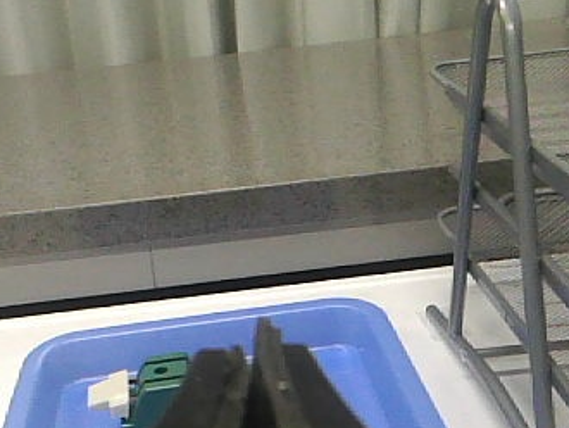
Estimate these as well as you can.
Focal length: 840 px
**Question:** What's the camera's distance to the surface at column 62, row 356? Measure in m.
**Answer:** 0.607

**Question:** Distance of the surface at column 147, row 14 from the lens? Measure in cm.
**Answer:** 122.5

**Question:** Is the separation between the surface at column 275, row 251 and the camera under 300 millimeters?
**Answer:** Nope.

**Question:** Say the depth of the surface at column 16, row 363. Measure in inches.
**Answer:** 25.6

